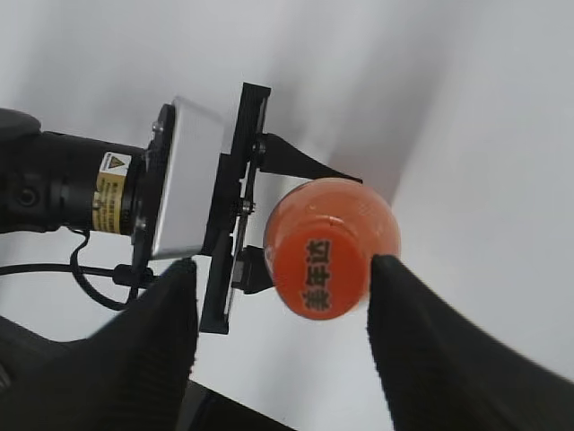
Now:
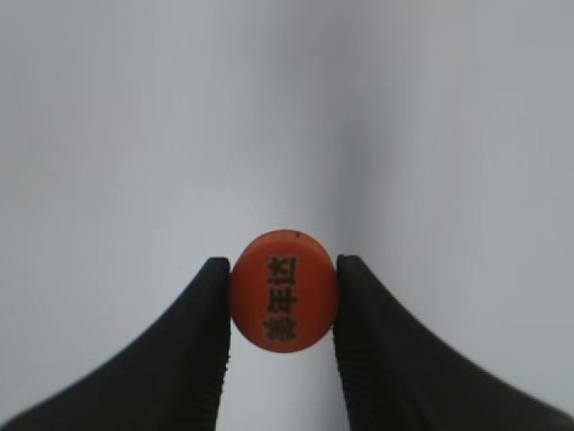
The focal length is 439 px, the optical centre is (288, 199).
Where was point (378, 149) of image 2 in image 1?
out of view
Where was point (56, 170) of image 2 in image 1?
[506, 221]
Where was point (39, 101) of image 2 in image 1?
[512, 160]
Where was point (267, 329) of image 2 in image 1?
moved
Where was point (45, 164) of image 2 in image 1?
[498, 213]
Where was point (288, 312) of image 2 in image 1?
moved
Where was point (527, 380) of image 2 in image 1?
out of view
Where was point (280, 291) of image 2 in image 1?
moved
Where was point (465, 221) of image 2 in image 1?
out of view
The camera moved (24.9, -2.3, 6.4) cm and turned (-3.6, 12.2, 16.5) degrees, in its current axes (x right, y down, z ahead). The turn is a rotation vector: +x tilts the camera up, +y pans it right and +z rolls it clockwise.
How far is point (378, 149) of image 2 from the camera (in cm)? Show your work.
In image 1: out of view, so can't triangulate
Estimated depth ≈ 31.3 cm
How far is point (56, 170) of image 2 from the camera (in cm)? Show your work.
In image 1: (506, 221)
Lens distortion: small
Without the rotation = (506, 221) rotated by (3.6, -12.2, -16.5) degrees = (394, 148)
Disparity in x = 394 - 56 = 338 px
Pixels from centre = 394 - 288 = 106 px
Depth = (focal length · move right - pixels from centre · move ahead) / disparity = (439 · 24.9 - 106 · 6.4) / 338 = (10931.1 - 678.4) / 338 = 10252.7 / 338 = 30.3 cm
